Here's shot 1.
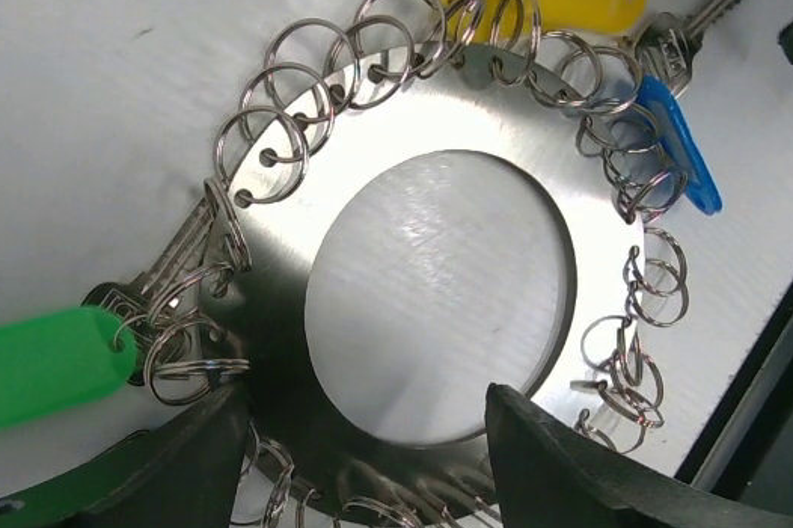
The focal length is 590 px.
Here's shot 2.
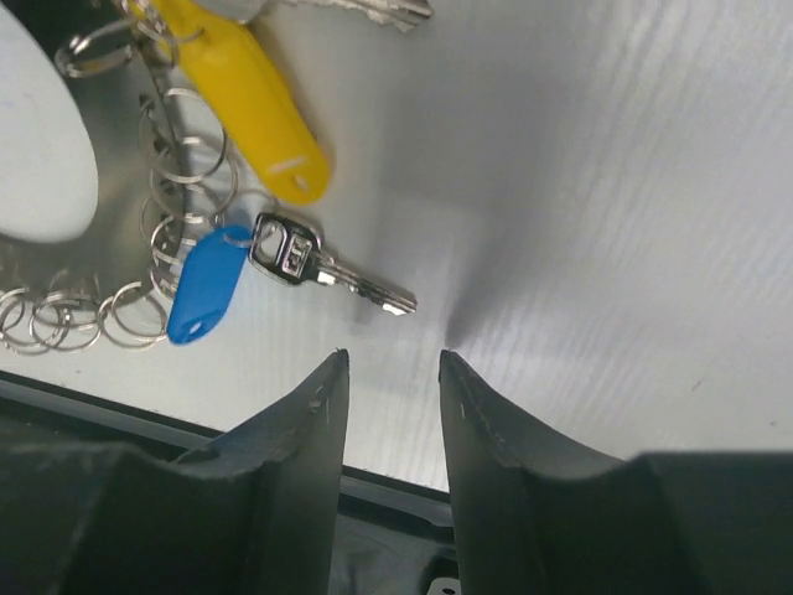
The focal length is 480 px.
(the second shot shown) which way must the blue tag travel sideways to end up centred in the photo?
right
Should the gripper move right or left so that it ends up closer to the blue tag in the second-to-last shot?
right
